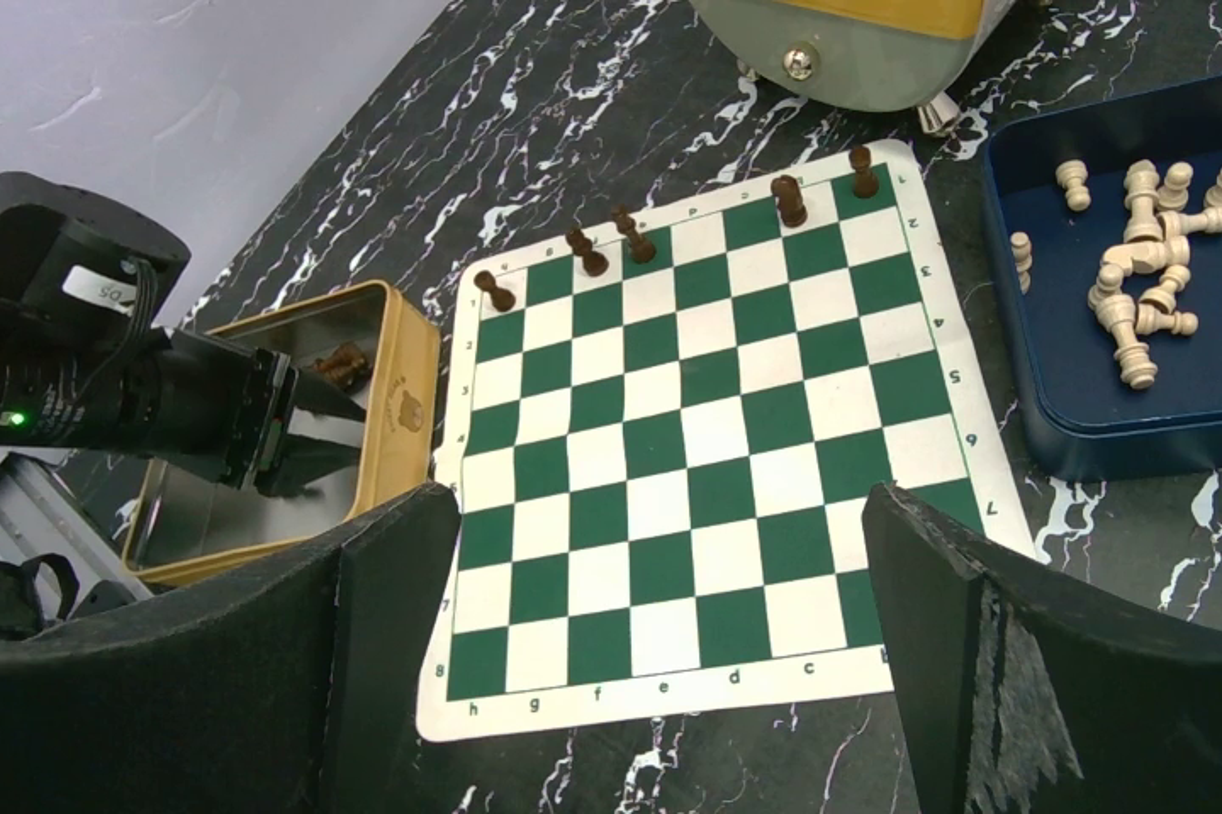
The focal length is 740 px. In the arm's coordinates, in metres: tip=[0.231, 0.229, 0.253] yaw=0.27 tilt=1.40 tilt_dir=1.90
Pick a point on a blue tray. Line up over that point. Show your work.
Blue tray: pixel (1119, 431)
Going straight down, the gripper lands at: (846, 686)
Offset right in the image ~ 0.132 m
Offset up in the image ~ 0.085 m
Image right, in the arm's axes = (cos(yaw), sin(yaw)) = (cos(0.27), sin(0.27)) = (0.964, 0.267)
Image up, in the arm's axes = (-sin(yaw), cos(yaw)) = (-0.267, 0.964)
Move = offset right * image right + offset up * image up = 0.132 * (0.964, 0.267) + 0.085 * (-0.267, 0.964) = (0.105, 0.117) m
New position = tip + move = (0.231, 0.229) + (0.105, 0.117) = (0.336, 0.346) m
Length of the move = sqrt(0.105**2 + 0.117**2) = 0.157 m
Already lined up (within 0.02 m)? 0.157 >= 0.02, so no
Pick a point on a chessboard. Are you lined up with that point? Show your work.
Chessboard: pixel (695, 394)
Going straight down, the gripper lands at: (846, 686)
Offset right in the image ~ -0.070 m
Offset up in the image ~ 0.170 m
Image right, in the arm's axes = (cos(yaw), sin(yaw)) = (cos(0.27), sin(0.27)) = (0.964, 0.267)
Image up, in the arm's axes = (-sin(yaw), cos(yaw)) = (-0.267, 0.964)
Move = offset right * image right + offset up * image up = -0.070 * (0.964, 0.267) + 0.170 * (-0.267, 0.964) = (-0.113, 0.145) m
New position = tip + move = (0.231, 0.229) + (-0.113, 0.145) = (0.118, 0.374) m
Length of the move = sqrt((-0.113)**2 + 0.145**2) = 0.184 m
Lined up (within 0.02 m)? 0.184 >= 0.02, so no
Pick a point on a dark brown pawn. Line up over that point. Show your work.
Dark brown pawn: pixel (784, 185)
Going straight down, the gripper lands at: (846, 686)
Offset right in the image ~ 0.002 m
Offset up in the image ~ 0.281 m
Image right, in the arm's axes = (cos(yaw), sin(yaw)) = (cos(0.27), sin(0.27)) = (0.964, 0.267)
Image up, in the arm's axes = (-sin(yaw), cos(yaw)) = (-0.267, 0.964)
Move = offset right * image right + offset up * image up = 0.002 * (0.964, 0.267) + 0.281 * (-0.267, 0.964) = (-0.073, 0.271) m
New position = tip + move = (0.231, 0.229) + (-0.073, 0.271) = (0.158, 0.500) m
Length of the move = sqrt((-0.073)**2 + 0.271**2) = 0.281 m
Already lined up (within 0.02 m)? 0.281 >= 0.02, so no
